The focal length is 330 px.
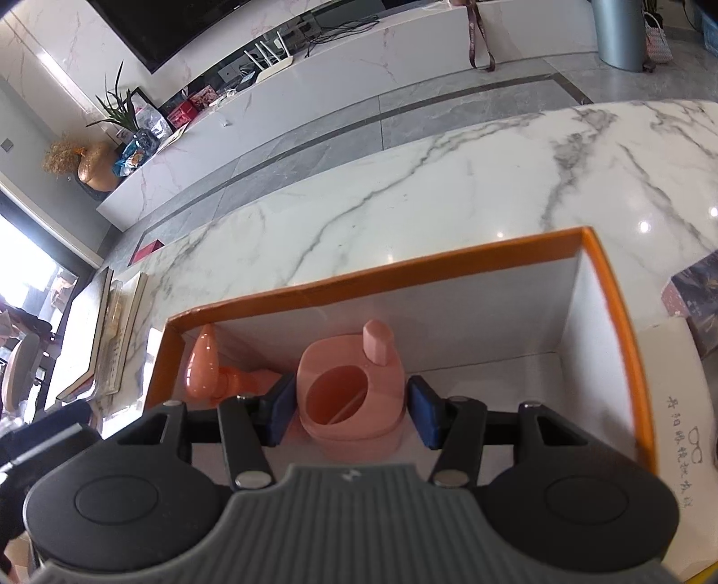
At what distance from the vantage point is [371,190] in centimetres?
32.6

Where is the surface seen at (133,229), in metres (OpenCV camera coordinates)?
(-1.506, -0.494, 1.888)

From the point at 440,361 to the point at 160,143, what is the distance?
1.99m

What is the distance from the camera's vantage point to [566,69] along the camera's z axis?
883 mm

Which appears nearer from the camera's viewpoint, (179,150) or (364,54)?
(364,54)

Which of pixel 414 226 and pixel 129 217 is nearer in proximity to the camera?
pixel 414 226

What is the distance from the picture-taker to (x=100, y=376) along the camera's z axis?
354mm

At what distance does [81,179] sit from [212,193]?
107.2 centimetres

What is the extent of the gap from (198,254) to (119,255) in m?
1.93

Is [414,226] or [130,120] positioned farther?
[130,120]

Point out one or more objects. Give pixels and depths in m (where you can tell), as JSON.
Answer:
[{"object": "orange box", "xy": [431, 263]}, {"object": "marble table", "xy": [449, 189], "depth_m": 0.282}, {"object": "patterned dark box", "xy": [696, 301]}, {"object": "pink holder", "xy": [355, 395]}]

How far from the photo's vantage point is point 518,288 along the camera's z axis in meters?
0.13

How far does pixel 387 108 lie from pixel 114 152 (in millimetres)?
1730

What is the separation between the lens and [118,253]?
6.015 ft

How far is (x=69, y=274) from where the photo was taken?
6.054 feet

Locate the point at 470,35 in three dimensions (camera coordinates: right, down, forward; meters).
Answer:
(0.465, -1.074, 0.972)

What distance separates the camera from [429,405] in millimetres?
97

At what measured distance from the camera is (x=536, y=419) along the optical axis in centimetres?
7.6
